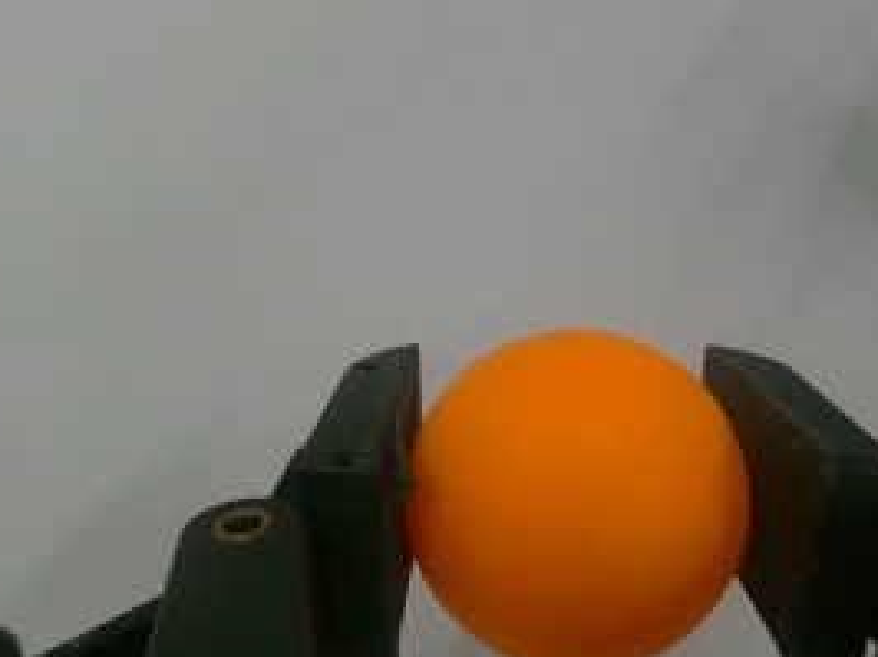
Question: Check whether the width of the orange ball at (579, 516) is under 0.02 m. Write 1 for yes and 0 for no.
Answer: 0

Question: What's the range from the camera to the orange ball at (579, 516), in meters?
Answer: Approx. 0.080 m.

